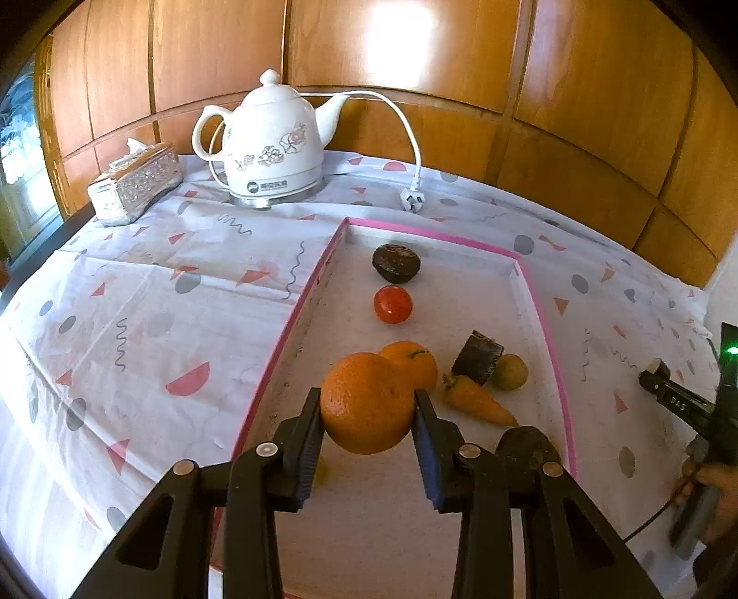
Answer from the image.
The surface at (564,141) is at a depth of 0.32 m.
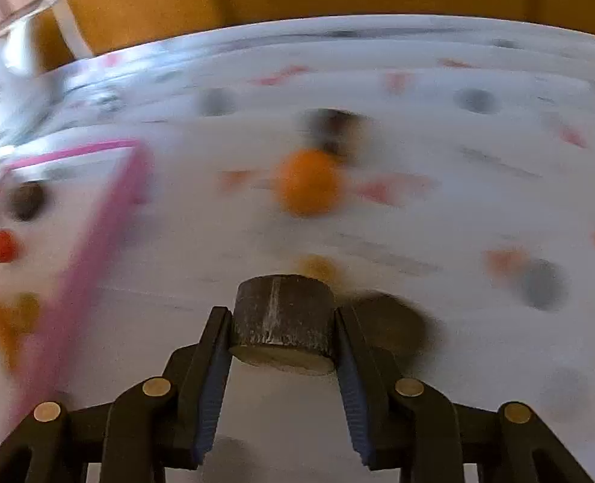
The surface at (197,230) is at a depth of 0.24 m.
